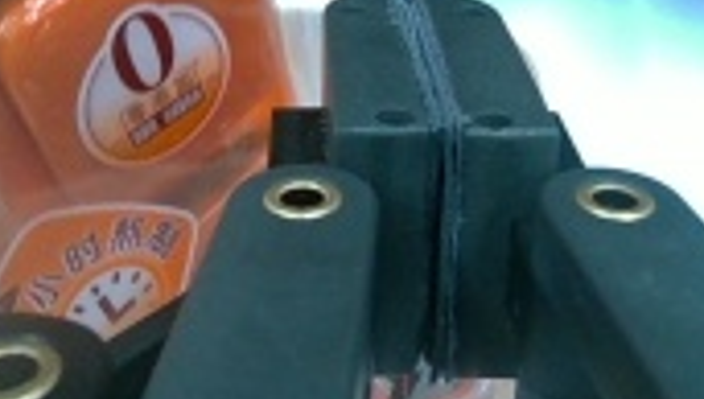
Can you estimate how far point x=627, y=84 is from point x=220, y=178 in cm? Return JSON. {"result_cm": 18.1}
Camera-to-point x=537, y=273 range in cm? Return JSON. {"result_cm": 8.2}
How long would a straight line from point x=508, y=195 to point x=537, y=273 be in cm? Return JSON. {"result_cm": 1.2}
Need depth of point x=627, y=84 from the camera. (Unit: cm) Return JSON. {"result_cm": 32.3}
